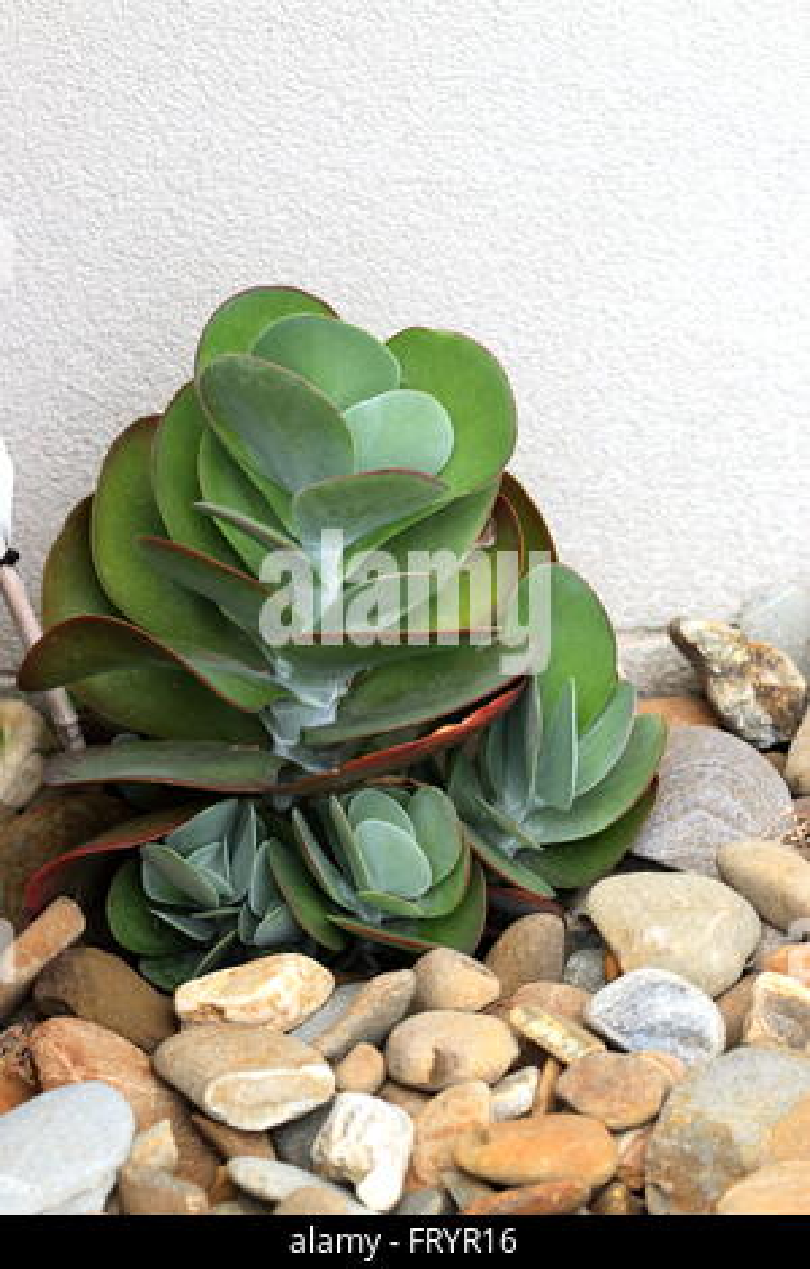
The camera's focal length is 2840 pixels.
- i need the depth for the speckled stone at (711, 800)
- roughly 1.63 meters
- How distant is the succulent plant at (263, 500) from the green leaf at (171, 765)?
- roughly 0.15 meters
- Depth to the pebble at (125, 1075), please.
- roughly 1.42 meters
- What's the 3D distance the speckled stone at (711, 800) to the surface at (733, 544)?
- roughly 0.23 meters
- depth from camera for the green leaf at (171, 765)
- roughly 1.50 meters
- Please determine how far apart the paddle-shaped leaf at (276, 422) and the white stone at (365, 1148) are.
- roughly 0.37 meters
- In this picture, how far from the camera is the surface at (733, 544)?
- roughly 1.80 meters
